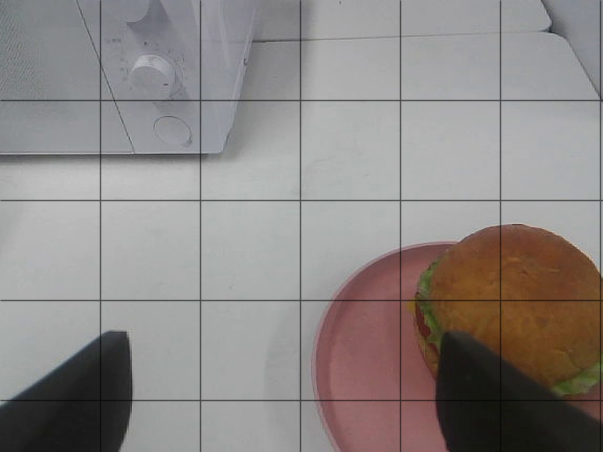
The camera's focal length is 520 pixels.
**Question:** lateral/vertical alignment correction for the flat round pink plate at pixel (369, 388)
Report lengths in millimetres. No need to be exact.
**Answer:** Right: 62 millimetres, down: 159 millimetres.

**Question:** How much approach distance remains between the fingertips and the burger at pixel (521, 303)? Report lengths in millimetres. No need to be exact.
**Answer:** 151 millimetres.

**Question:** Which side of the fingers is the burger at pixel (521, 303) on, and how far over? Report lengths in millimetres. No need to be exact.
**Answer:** Right: 132 millimetres.

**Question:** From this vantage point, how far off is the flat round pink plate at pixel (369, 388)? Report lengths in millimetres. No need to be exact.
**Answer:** 363 millimetres.

